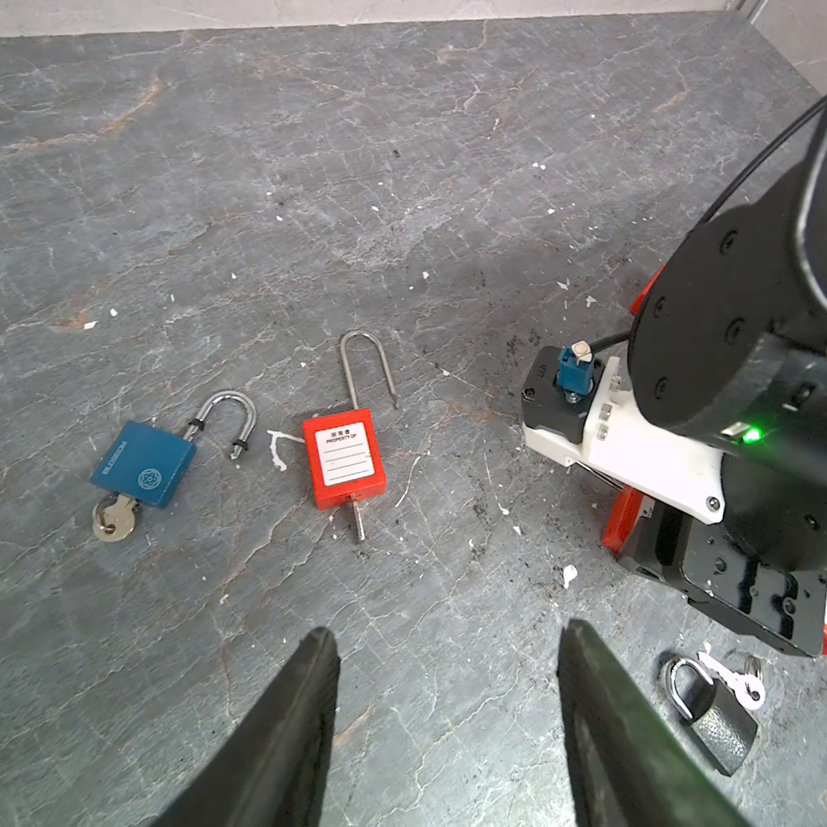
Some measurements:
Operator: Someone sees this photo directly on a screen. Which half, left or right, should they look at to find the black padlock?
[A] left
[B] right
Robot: [B] right
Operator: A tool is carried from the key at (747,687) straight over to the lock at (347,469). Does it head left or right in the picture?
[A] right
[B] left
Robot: [B] left
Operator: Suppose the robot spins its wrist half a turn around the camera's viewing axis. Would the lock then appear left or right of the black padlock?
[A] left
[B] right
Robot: [B] right
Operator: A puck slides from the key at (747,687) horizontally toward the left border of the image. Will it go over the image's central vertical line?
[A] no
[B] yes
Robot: [B] yes
